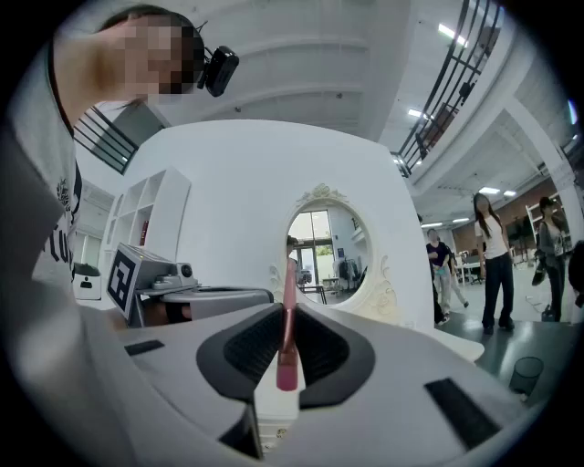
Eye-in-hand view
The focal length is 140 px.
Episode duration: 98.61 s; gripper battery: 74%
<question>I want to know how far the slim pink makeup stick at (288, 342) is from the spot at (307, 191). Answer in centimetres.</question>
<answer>Around 75 cm.</answer>
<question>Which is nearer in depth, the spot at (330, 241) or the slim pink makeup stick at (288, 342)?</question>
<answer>That would be the slim pink makeup stick at (288, 342).</answer>
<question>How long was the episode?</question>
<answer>98.61 s</answer>
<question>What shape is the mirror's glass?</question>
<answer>Oval</answer>
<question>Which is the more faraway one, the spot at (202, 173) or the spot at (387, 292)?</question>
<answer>The spot at (202, 173) is the more distant one.</answer>
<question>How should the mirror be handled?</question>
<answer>Hold it gently by its frame and avoid pressing on or knocking the glass.</answer>
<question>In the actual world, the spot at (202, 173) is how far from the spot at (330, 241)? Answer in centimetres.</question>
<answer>About 115 cm.</answer>
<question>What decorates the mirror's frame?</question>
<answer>It has ornate, raised scroll-like carvings.</answer>
